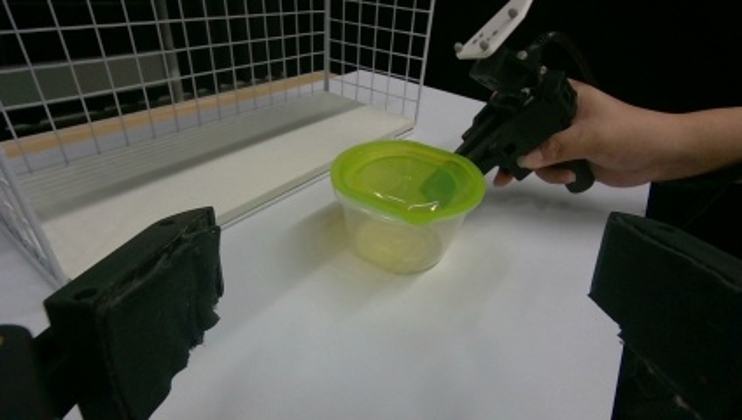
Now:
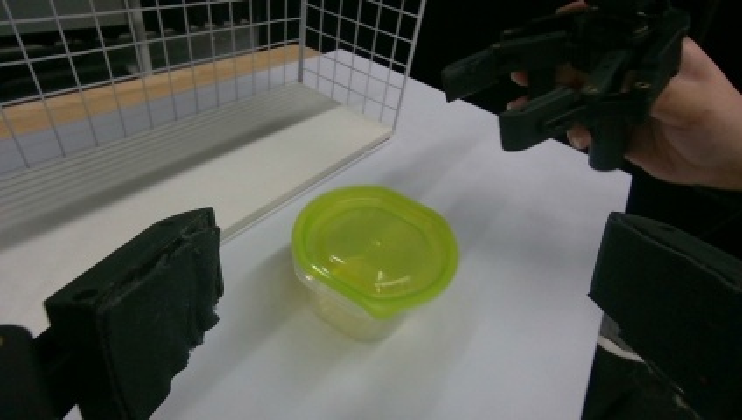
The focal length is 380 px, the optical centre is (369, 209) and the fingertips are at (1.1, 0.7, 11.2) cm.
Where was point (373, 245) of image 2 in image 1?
[405, 180]
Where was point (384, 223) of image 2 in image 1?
[412, 168]
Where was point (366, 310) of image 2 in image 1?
[405, 219]
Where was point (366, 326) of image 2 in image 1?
[406, 261]
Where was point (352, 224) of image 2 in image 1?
[384, 170]
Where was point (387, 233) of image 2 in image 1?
[416, 175]
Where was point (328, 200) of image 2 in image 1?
[359, 151]
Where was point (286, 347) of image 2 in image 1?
[326, 282]
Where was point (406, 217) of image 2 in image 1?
[433, 161]
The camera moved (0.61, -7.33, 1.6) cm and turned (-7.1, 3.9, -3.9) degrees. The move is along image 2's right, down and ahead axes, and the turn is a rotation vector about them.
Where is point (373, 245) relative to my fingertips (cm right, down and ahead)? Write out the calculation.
Match in image 1: (405, 180)
Lens distortion: small
With the camera's turn undone = (405, 180) rotated by (7.1, -3.9, 3.9) degrees = (383, 134)
Disparity in y = 134 − 245 = -111 px
Pixels from centre = 134 − 209 = -75 px
Depth = (focal length × move down − pixels from centre × move ahead) / disparity = (380 × (-7.33) − (-75) × 1.6) / (-111) = (-2785.4 − (-120)) / (-111) = -2665.4 / (-111) = 24.0 cm
Right of the camera = (x − centre x) × depth / focal length = (373 − 369) × 24.0 / 380 = 0.3 cm
Down from the camera = (y − centre y) × depth / focal length = (245 − 209) × 24.0 / 380 = 2.3 cm
Offset = (right, down, depth) − fingertips = (0.3, 2.3, 24.0) − (1.1, 0.7, 11.2) = (-0.8, 1.6, 12.8) cm
Is that point where the fingertips would close? no
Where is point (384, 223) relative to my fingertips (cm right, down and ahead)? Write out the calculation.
Match in image 1: (412, 168)
Lens distortion: small
With the camera's turn undone = (412, 168) rotated by (7.1, -3.9, 3.9) degrees = (391, 122)
Disparity in y = 122 − 223 = -101 px
Pixels from centre = 122 − 209 = -87 px
Depth = (focal length × move down − pixels from centre × move ahead) / disparity = (380 × (-7.33) − (-87) × 1.6) / (-101) = (-2785.4 − (-139.2)) / (-101) = -2646.2 / (-101) = 26.2 cm
Right of the camera = (x − centre x) × depth / focal length = (384 − 369) × 26.2 / 380 = 1.0 cm
Down from the camera = (y − centre y) × depth / focal length = (223 − 209) × 26.2 / 380 = 1.0 cm
Offset = (right, down, depth) − fingertips = (1.0, 1.0, 26.2) − (1.1, 0.7, 11.2) = (-0.1, 0.3, 15.0) cm
Is that point where the fingertips would close? no
